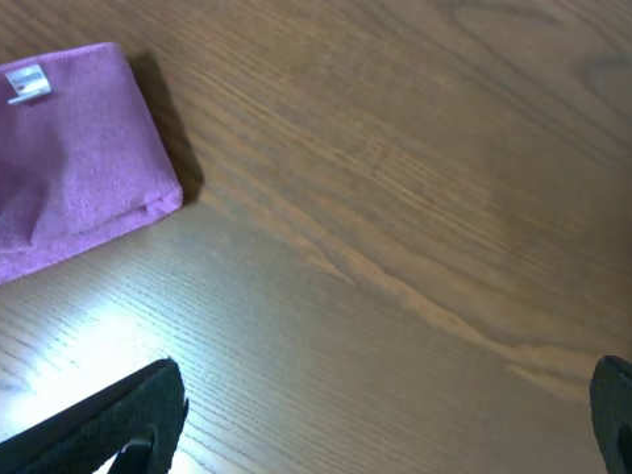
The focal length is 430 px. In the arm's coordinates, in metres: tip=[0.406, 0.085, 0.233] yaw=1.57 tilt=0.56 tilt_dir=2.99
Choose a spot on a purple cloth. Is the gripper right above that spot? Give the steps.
Purple cloth: at (70, 179)
Where the gripper would land: (351, 317)
Offset right in the image ≈ -0.196 m
Offset up in the image ≈ 0.094 m
Image right, in the arm's axes = (cos(yaw), sin(yaw)) = (cos(1.57), sin(1.57)) = (0.001, 1.000)
Image up, in the arm's axes = (-sin(yaw), cos(yaw)) = (-1.000, 0.001)
Move = offset right × image right + offset up × image up = -0.196 × (0.001, 1.000) + 0.094 × (-1.000, 0.001) = (-0.094, -0.196) m
Goal = tip + move = (0.406, 0.085) + (-0.094, -0.196) = (0.312, -0.111) m
Distance to move = √((-0.094)² + (-0.196)²) = 0.217 m
Lined up (within 0.02 m)? 0.217 ≥ 0.02, so no
